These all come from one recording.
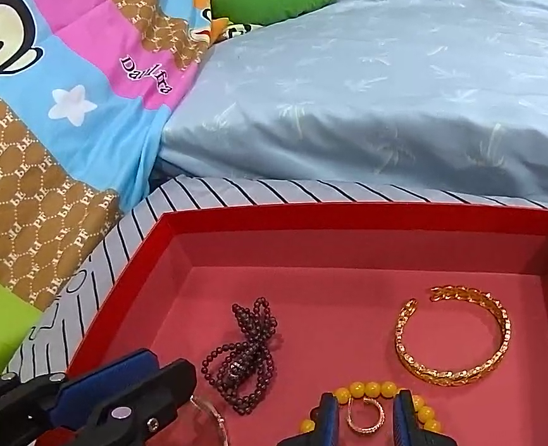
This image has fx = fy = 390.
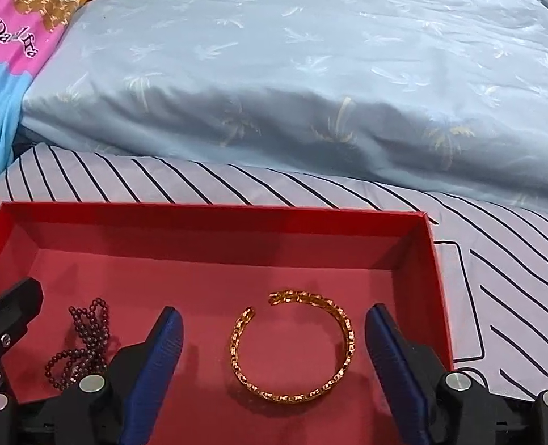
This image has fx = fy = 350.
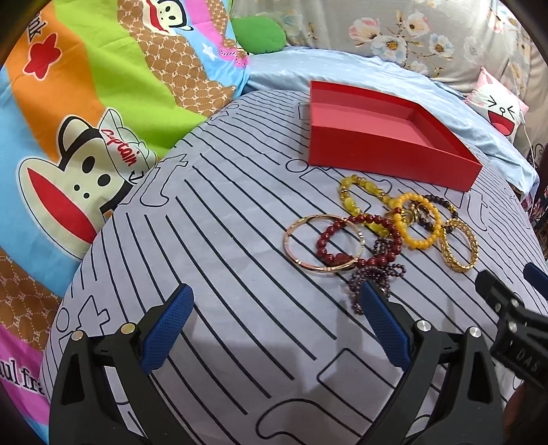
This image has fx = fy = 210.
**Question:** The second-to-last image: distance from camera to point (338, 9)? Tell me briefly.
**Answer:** 0.393 meters from the camera.

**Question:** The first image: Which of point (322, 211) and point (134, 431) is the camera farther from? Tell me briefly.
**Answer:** Point (322, 211), it's more distant.

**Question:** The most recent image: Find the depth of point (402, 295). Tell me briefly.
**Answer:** Roughly 0.132 meters.

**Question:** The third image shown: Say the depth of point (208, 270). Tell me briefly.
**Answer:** That's 0.150 meters.

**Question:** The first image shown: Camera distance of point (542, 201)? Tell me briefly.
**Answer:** Depth: 0.266 meters.

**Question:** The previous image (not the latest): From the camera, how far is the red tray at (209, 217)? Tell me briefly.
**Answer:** Roughly 0.176 meters from the viewpoint.

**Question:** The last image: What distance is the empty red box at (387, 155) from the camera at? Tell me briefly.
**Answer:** I'd say 0.197 meters.

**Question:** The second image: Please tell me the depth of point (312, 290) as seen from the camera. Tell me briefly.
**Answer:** 0.184 meters, roughly.

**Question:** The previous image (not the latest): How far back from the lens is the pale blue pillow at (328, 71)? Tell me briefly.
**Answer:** Roughly 0.276 meters from the viewpoint.

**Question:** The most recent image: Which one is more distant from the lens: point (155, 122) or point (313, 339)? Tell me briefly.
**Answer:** That's point (155, 122).

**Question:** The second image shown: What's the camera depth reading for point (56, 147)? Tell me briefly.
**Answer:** Maybe 0.327 meters.

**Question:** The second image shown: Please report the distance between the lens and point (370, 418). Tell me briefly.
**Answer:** 0.140 meters from the camera.

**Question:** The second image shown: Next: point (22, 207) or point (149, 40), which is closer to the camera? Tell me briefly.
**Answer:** Point (22, 207).

